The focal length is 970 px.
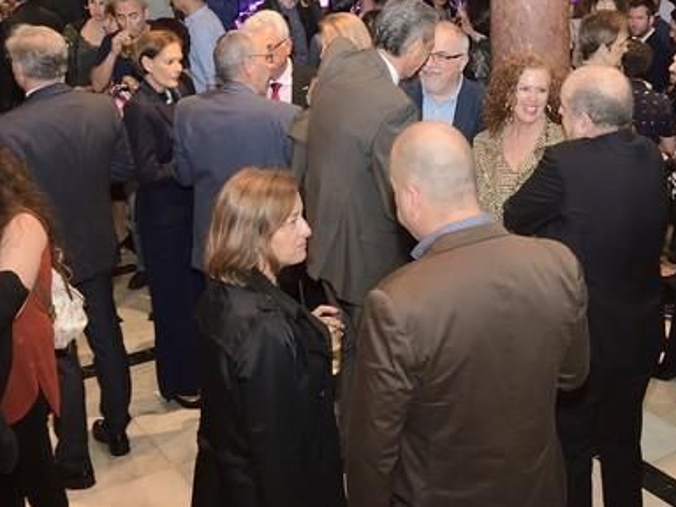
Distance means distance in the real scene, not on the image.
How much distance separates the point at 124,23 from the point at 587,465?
3.59 meters

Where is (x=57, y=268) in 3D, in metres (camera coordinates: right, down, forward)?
(-0.86, 0.05, 3.01)

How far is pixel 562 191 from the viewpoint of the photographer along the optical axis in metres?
2.69

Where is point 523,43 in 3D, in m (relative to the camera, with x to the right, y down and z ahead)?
(0.84, -0.95, 4.39)

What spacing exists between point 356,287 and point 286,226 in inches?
50.0

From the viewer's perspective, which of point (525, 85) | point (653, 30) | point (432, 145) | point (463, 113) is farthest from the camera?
point (653, 30)

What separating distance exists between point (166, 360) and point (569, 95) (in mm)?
2317

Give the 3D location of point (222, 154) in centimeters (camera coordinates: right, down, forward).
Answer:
(-44, -38, 374)

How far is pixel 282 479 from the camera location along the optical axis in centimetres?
213

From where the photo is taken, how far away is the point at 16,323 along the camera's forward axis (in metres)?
2.73

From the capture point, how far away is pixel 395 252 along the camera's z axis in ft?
11.5

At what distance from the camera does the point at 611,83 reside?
8.78ft

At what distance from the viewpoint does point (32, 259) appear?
2.68m

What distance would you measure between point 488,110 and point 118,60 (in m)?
2.52

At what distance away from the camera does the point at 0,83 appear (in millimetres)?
6257

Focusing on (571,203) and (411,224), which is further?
(571,203)

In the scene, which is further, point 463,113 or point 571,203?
point 463,113

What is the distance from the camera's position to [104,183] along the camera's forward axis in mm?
3681

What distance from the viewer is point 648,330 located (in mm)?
2802

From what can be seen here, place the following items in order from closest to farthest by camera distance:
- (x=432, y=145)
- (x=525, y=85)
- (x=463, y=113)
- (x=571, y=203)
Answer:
(x=432, y=145)
(x=571, y=203)
(x=525, y=85)
(x=463, y=113)

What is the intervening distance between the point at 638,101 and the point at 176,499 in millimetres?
2327

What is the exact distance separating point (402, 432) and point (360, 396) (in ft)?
0.40

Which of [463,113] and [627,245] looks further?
[463,113]
